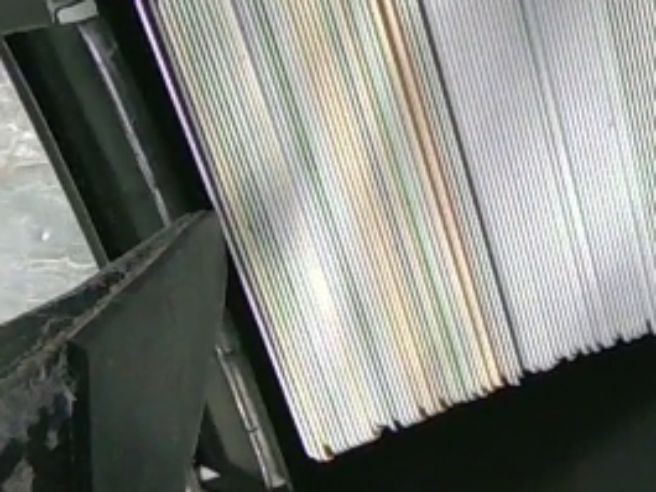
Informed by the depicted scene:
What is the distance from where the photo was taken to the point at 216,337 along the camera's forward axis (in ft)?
0.500

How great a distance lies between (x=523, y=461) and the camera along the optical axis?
0.584 feet

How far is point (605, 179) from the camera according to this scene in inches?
6.22

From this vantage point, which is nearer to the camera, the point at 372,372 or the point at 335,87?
the point at 335,87

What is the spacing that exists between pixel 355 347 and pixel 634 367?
0.056m

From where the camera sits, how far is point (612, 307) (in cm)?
16.8

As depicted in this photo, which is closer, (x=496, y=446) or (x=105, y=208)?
(x=105, y=208)

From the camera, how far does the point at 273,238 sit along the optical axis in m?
0.159

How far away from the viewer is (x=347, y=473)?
182mm

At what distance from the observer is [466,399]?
17.4 centimetres

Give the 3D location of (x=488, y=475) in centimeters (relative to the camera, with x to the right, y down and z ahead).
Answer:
(2.9, 4.1, 17.8)

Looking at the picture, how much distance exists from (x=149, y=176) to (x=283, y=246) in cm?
2.3

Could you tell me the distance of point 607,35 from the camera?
14.7cm

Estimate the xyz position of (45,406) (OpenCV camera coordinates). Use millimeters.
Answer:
(-25, 14, 93)

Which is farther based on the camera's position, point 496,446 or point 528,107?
point 496,446

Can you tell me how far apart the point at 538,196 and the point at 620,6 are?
0.034 m

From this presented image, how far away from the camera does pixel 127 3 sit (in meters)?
0.143

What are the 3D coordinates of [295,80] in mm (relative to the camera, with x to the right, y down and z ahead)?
(-5, -25, 147)

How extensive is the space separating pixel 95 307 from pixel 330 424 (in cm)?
7.2

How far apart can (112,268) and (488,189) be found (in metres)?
0.061

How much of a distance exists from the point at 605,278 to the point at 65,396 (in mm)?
99
